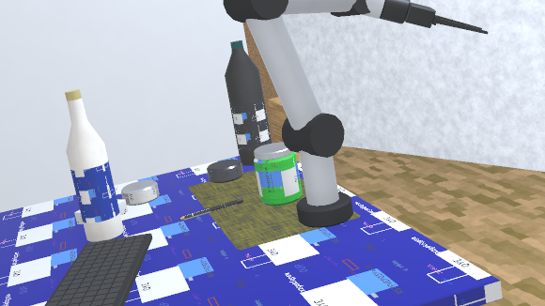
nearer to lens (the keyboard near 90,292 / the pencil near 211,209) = keyboard
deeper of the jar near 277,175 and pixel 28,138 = pixel 28,138
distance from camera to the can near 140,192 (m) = 1.5
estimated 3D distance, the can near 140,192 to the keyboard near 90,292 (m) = 0.5
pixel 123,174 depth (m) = 1.9
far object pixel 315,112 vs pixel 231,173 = pixel 231,173
